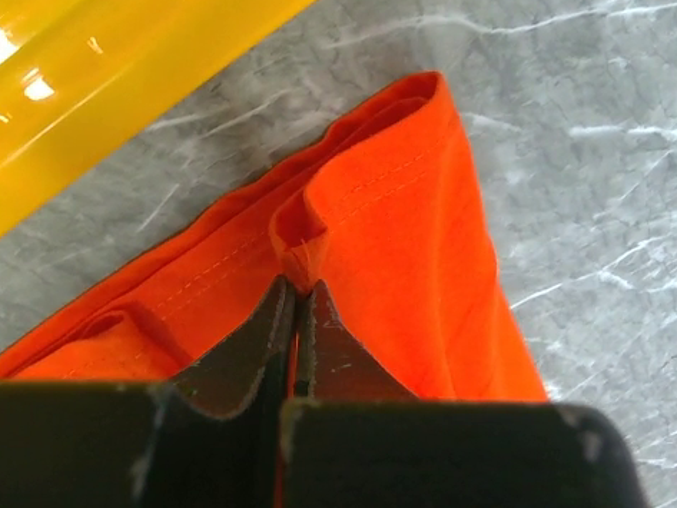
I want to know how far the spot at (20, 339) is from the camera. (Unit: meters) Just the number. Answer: 0.179
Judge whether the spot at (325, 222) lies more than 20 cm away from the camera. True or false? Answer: false
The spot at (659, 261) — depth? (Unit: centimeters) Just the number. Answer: 27.2
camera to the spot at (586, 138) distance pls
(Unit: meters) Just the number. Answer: 0.212
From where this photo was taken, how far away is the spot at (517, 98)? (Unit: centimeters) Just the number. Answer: 19.1
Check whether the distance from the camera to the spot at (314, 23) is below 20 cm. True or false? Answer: true
